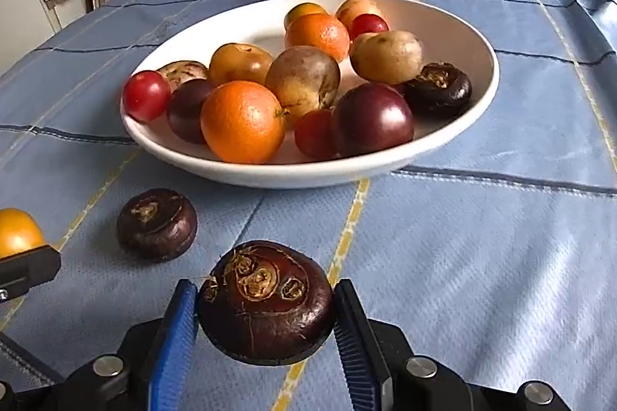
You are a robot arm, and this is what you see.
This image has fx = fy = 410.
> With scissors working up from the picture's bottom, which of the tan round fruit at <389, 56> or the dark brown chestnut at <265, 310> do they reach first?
the dark brown chestnut
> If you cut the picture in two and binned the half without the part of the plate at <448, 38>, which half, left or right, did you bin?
left
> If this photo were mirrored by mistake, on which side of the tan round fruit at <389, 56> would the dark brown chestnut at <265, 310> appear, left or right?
right
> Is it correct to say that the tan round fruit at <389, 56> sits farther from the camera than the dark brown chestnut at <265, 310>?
yes
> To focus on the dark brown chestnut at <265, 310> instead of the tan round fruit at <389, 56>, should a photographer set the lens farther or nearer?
nearer
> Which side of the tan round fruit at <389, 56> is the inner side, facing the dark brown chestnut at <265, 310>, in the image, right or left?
left
